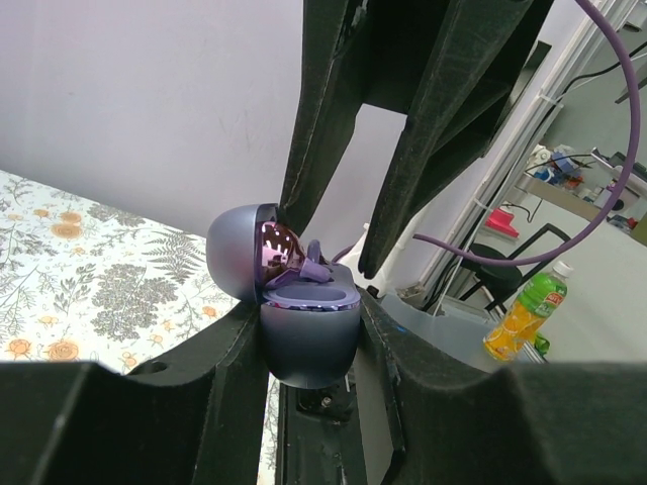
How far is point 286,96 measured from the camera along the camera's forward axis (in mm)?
661

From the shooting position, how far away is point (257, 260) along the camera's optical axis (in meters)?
0.099

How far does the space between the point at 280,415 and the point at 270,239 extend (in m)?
0.403

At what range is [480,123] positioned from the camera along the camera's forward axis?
147 mm

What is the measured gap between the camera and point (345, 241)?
2.653 feet

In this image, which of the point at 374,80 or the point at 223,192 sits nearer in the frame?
the point at 374,80

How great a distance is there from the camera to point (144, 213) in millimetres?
743

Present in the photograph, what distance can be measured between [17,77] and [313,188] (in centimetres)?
73.8

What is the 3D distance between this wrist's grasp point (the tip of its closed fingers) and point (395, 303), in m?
0.682

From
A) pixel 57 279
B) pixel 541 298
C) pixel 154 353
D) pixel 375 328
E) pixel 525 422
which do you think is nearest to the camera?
pixel 525 422

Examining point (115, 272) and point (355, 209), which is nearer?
point (115, 272)

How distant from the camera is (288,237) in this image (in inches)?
4.38

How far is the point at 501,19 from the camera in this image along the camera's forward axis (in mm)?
96

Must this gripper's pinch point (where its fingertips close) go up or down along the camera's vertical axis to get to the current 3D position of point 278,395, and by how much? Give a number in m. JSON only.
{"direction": "down", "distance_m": 0.164}

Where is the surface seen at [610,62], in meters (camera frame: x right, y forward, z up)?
(0.484, 0.644, 0.302)

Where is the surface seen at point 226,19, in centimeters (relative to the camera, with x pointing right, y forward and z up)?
(-13.6, 60.4, 34.8)

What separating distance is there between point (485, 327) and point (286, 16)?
2.365 ft

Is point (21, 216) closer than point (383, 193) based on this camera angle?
No

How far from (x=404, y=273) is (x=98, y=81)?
2.182 feet

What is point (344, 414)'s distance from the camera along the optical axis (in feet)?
1.605

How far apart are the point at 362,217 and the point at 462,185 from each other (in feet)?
0.655

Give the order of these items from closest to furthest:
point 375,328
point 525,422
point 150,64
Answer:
point 525,422 < point 375,328 < point 150,64

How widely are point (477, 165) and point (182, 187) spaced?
549mm

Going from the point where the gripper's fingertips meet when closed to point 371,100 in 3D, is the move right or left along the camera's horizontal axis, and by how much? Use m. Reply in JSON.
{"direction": "right", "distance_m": 0.024}

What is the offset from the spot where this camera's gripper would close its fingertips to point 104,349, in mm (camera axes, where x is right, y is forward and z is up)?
(-234, 289, -97)

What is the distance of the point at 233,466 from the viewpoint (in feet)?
0.270

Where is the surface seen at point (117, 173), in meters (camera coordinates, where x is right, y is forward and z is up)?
(-0.354, 0.705, 0.130)
